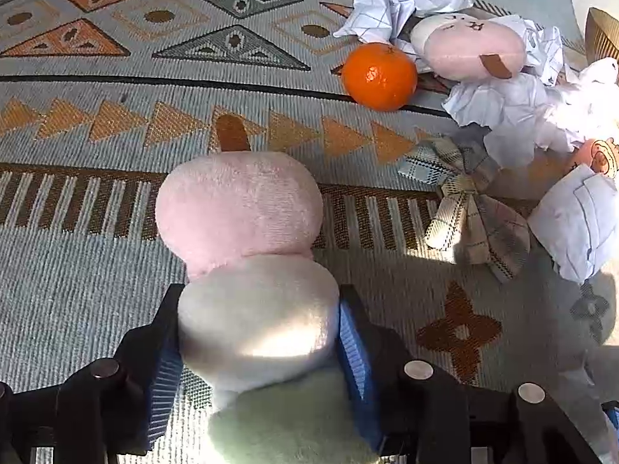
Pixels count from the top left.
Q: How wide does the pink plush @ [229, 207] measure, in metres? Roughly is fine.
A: Roughly 0.03 m.
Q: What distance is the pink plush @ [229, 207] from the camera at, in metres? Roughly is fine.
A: Roughly 0.11 m.
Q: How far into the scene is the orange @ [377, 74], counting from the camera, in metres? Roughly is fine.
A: Roughly 0.18 m.
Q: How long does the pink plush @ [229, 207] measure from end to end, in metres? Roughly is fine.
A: Roughly 0.05 m.
